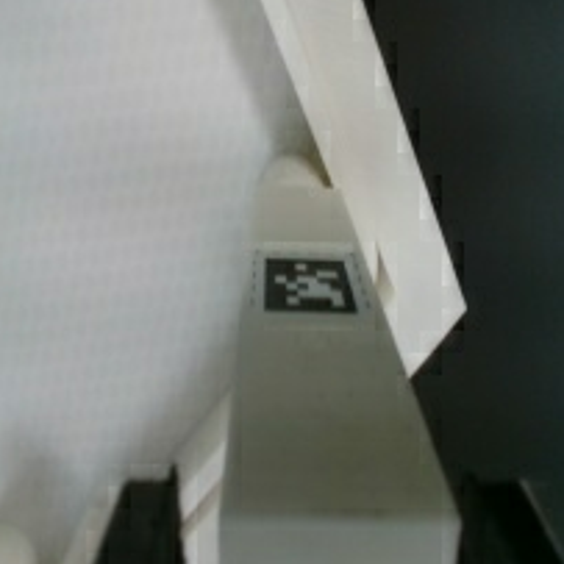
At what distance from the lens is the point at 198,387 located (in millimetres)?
197

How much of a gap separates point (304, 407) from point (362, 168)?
89mm

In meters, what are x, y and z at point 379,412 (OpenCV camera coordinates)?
(0.016, 0.012, 0.074)

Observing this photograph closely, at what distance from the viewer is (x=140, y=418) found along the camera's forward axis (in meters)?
0.198

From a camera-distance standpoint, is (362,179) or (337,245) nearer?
(337,245)

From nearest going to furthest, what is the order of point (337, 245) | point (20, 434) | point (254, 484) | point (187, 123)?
point (254, 484) < point (337, 245) < point (187, 123) < point (20, 434)

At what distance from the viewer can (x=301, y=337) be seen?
8.9cm

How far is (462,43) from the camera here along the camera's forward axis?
17.4 cm

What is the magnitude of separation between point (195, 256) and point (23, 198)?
69 millimetres

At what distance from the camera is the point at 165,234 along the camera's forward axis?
0.183 meters

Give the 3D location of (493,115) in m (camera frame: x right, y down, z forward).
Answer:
(0.087, -0.039, 0.180)

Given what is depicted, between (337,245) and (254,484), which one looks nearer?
(254,484)

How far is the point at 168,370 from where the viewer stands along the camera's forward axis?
7.67 inches

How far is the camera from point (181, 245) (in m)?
0.185

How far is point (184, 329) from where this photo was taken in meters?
0.192

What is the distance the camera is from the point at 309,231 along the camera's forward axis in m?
0.127

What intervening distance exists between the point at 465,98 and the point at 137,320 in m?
0.147

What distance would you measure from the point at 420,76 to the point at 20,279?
6.71 inches

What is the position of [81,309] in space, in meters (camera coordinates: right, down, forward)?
(-0.085, 0.007, 0.188)

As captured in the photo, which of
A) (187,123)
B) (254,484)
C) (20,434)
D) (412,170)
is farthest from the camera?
(20,434)

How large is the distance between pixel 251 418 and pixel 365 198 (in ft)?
0.309

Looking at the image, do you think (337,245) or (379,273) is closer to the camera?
(337,245)

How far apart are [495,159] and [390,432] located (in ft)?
0.462
